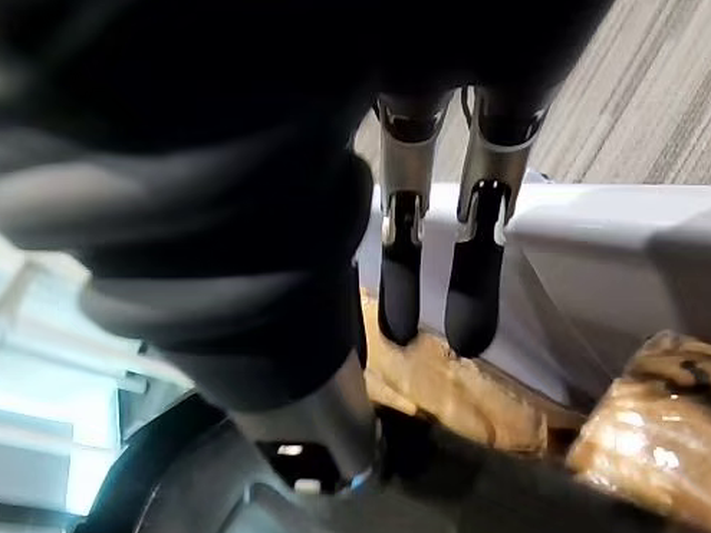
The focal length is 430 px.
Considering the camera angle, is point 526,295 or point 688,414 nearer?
point 688,414

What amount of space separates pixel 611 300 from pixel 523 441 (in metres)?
0.05

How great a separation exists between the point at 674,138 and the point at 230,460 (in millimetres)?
708

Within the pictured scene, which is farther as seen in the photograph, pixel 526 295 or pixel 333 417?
pixel 526 295

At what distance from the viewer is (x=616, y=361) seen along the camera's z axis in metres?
0.14

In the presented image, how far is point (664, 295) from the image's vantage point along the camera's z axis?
0.10 metres

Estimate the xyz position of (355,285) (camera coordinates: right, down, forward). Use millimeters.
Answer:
(0, 3, 77)

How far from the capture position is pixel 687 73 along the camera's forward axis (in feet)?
2.08

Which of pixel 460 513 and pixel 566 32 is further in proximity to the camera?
pixel 460 513

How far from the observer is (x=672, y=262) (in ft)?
0.30

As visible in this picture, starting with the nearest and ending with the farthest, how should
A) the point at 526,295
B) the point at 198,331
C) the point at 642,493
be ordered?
the point at 198,331 → the point at 642,493 → the point at 526,295

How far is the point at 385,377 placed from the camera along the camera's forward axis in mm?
143

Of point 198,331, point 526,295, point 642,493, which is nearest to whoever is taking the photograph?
point 198,331

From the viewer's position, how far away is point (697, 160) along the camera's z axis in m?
0.57

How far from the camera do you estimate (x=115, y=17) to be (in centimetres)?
4.3

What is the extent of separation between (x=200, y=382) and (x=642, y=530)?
0.09m

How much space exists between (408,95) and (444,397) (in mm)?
95

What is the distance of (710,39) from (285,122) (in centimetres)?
84.0

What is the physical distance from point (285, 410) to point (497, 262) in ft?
0.22

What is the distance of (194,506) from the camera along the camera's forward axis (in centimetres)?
17.3

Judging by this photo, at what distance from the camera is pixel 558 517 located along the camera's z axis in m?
0.09

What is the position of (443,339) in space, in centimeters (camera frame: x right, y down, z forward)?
(3.1, 2.5, 14.6)

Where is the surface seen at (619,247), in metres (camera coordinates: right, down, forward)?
(0.062, -0.004, 0.100)
